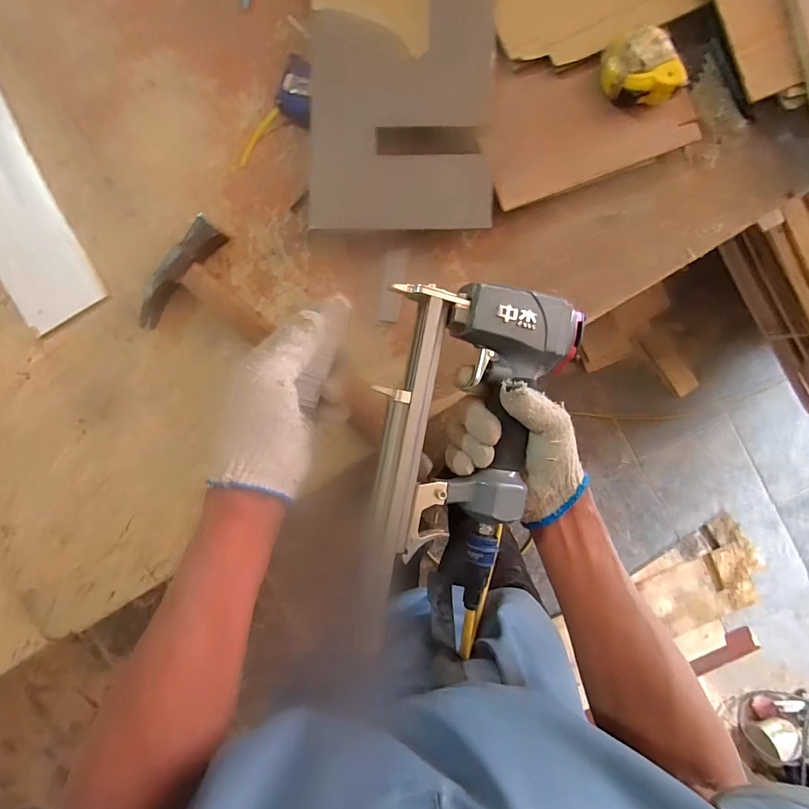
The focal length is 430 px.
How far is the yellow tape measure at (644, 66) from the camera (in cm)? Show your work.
Endpoints: (601, 89), (677, 52)
Physical span ≈ 8.9 cm
Span in the image = √((677 − 601)² + (89 − 52)²) = 85 px
Distance = focal length × physical span / span in the image = 430 × 8.9 / 85 = 45.0 cm
